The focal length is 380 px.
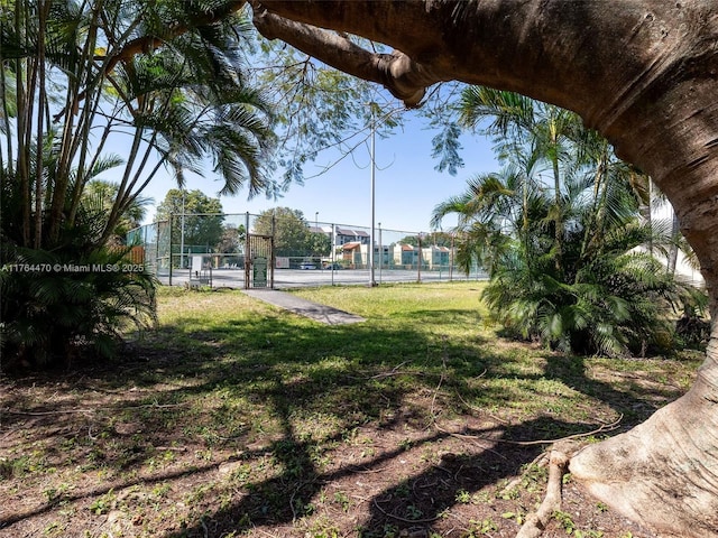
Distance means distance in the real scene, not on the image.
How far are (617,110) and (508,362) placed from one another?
13.6ft

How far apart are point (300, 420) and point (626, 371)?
3901 mm

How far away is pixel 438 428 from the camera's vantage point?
2816mm

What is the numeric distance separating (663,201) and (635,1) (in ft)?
25.3

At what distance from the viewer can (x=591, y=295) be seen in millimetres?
5031

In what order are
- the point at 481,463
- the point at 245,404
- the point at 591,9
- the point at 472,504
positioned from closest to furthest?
the point at 591,9, the point at 472,504, the point at 481,463, the point at 245,404

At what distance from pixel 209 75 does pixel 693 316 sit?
307 inches

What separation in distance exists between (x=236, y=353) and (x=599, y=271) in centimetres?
516

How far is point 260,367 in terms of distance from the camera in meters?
4.42

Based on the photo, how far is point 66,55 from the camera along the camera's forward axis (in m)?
3.93

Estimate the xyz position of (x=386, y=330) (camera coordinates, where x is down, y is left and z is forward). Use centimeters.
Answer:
(111, -50, 696)

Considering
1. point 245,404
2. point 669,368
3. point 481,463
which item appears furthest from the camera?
point 669,368

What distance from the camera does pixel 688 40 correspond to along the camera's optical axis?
1.03 m

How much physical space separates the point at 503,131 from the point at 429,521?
17.4 ft

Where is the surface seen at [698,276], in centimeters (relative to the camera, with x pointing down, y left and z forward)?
(15, -713, 805)

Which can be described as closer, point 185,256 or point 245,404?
point 245,404

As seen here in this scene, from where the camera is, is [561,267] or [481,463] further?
[561,267]

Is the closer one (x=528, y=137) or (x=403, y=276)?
(x=528, y=137)

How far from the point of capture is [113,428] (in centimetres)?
277

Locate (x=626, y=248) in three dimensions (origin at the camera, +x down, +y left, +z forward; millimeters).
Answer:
(-291, -3757, 5375)

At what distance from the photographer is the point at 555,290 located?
5.32 meters

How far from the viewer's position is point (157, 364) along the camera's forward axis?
445cm

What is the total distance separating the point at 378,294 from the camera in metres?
13.8
